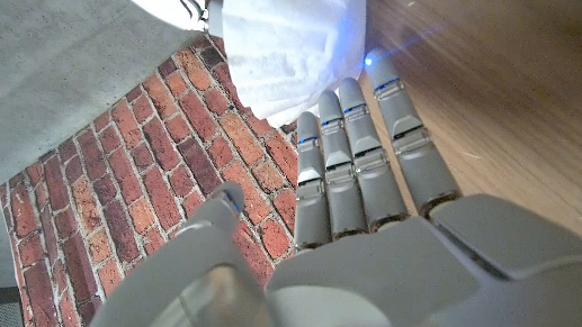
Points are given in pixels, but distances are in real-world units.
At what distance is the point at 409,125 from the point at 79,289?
916 millimetres

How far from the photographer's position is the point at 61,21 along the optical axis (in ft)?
2.355

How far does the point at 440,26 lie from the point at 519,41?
39 millimetres

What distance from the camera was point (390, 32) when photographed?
171mm

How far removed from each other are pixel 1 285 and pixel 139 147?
4.044ft

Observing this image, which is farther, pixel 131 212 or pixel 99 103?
pixel 99 103

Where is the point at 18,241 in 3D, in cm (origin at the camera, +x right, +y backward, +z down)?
(-83.5, -79.0, 22.1)

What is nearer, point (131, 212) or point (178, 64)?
point (131, 212)

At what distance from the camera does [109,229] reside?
0.732 meters

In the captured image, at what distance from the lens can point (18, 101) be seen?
78.4cm

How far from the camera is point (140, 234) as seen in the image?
707 millimetres

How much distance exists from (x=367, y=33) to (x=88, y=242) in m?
0.892

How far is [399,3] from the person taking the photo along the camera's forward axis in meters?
0.150

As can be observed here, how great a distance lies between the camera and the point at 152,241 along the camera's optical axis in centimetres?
69.1

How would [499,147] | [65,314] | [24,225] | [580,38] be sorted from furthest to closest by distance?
[24,225] → [65,314] → [499,147] → [580,38]

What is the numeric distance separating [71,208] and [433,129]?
0.998 m

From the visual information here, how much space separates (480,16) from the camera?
114 millimetres

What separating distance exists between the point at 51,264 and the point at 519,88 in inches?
41.46

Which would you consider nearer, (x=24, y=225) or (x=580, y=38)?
(x=580, y=38)

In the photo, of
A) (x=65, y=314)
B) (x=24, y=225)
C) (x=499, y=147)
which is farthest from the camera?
(x=24, y=225)

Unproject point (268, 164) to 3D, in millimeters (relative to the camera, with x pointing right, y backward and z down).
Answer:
(-61, -697, 4)

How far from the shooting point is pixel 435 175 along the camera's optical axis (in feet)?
0.278

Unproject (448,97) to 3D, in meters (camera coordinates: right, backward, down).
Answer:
(0.101, -0.158, -0.039)
